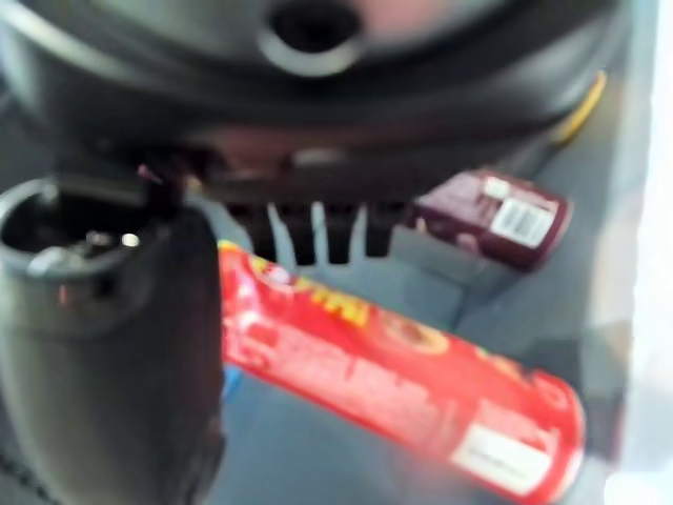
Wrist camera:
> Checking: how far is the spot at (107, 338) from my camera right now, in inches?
About 2.7 in from the camera.
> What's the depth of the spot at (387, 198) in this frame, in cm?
It's roughly 7.7 cm from the lens.
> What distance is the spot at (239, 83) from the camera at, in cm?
4.5 cm.
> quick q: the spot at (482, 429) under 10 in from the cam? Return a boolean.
True
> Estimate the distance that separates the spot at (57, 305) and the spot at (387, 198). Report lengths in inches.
Estimated: 2.9 in.
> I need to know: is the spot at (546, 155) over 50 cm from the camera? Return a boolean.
False
